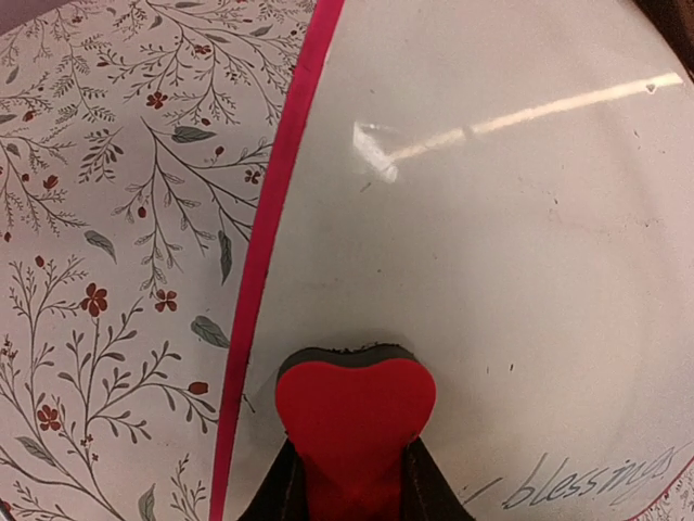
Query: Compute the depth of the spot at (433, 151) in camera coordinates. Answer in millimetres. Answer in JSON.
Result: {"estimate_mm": 80}
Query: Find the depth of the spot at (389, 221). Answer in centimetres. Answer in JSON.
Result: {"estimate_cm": 8.5}
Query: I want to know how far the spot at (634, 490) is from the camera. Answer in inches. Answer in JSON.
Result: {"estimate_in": 6.7}
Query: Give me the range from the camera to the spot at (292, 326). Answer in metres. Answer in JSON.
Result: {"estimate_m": 0.092}
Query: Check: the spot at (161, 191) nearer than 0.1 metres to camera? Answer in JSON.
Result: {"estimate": false}
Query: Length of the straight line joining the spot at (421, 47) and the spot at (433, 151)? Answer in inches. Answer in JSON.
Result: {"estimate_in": 0.9}
